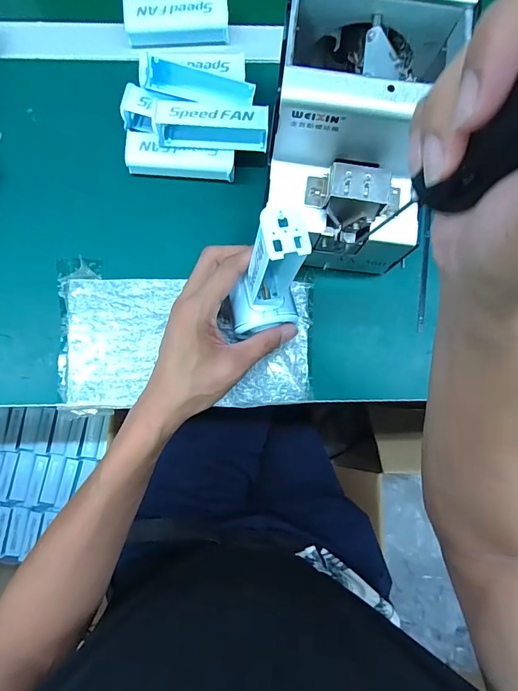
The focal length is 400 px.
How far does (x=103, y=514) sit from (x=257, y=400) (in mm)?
161

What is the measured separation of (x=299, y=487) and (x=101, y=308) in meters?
0.34

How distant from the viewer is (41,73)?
0.41 m

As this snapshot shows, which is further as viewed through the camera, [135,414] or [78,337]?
[78,337]

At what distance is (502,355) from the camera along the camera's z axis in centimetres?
18.6

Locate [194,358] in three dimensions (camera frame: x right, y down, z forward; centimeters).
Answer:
(-5.0, 1.0, 30.5)

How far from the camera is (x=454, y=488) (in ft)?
0.87

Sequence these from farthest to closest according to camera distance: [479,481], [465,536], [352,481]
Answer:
[352,481], [465,536], [479,481]

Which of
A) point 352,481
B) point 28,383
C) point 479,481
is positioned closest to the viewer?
point 479,481

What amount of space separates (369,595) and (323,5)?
554mm

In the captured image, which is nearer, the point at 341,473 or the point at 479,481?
the point at 479,481

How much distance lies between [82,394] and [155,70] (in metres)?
0.31

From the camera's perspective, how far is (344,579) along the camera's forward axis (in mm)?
449

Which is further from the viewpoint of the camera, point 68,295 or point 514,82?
point 68,295

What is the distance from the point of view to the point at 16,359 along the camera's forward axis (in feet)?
1.21

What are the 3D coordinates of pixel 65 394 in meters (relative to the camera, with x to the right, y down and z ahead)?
(-0.179, 0.046, 0.360)

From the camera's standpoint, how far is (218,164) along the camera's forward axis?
1.235 ft

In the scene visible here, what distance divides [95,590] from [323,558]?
25.6 centimetres

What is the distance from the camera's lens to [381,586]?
0.46m

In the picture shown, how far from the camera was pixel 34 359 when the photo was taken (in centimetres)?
36.8

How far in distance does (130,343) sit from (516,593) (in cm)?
34.4

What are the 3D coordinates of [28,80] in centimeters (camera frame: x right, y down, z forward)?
(-23.5, -26.9, 40.7)

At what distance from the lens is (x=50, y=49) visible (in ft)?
1.34
